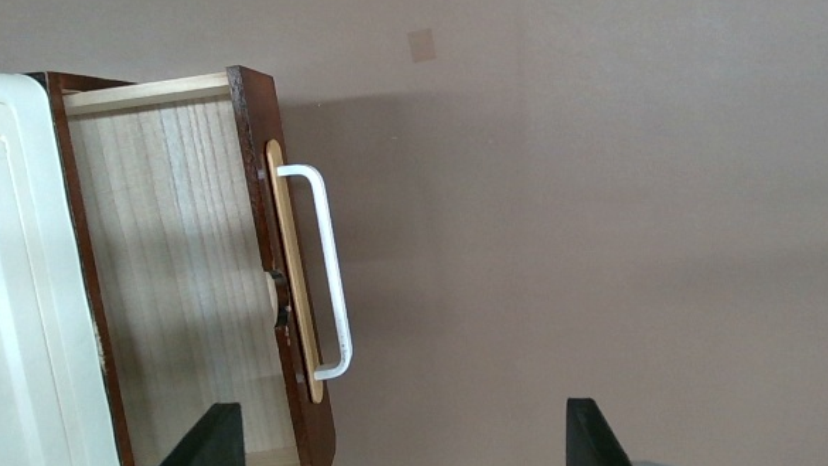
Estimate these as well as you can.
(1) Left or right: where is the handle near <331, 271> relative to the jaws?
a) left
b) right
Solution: a)
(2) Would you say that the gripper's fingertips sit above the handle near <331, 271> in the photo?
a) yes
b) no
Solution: b)
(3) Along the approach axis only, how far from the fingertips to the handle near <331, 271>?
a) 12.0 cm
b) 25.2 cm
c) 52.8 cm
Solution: b)
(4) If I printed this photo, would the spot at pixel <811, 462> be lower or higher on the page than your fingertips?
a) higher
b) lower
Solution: b)
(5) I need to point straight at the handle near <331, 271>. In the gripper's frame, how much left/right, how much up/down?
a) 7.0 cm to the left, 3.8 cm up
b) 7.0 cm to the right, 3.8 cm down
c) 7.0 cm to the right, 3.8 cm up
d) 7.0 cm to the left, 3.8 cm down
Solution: d)
